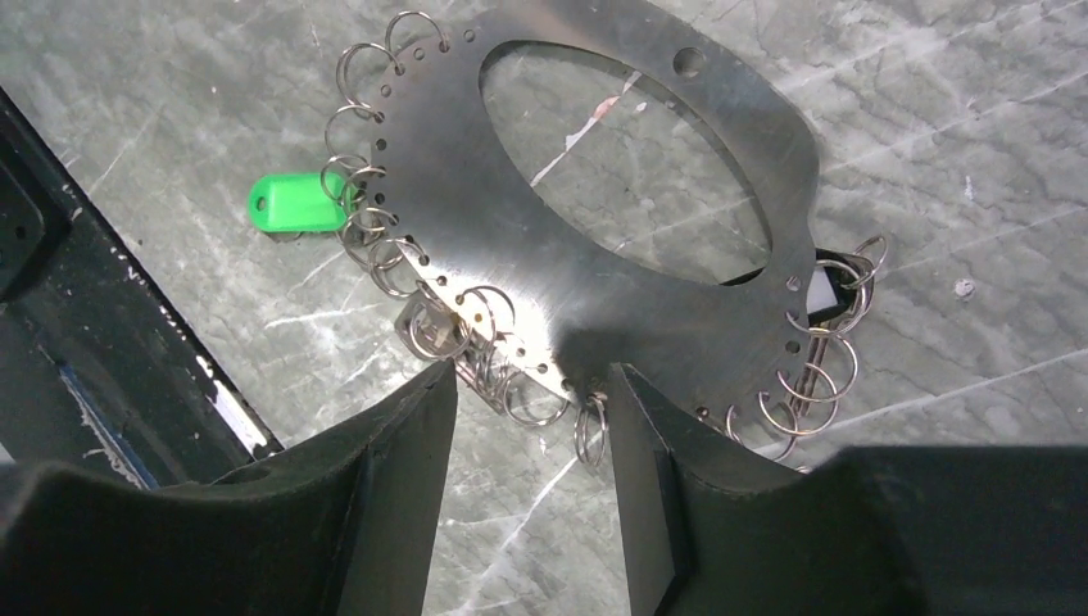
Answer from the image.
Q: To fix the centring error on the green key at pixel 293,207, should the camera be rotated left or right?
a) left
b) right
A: a
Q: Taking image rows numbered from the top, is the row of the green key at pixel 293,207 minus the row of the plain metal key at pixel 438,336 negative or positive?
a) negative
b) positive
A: a
